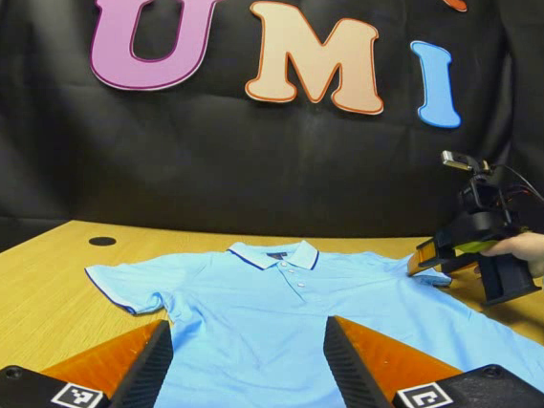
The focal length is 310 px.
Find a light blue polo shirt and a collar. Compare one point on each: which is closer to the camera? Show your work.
Light blue polo shirt: pixel (237, 301), depth ≈ 34.8 cm
Collar: pixel (250, 253), depth ≈ 53.0 cm
Comparison: 34.8 < 53.0
Closer: light blue polo shirt
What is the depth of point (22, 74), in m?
0.53
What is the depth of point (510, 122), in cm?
67.1
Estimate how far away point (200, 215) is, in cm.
66.8
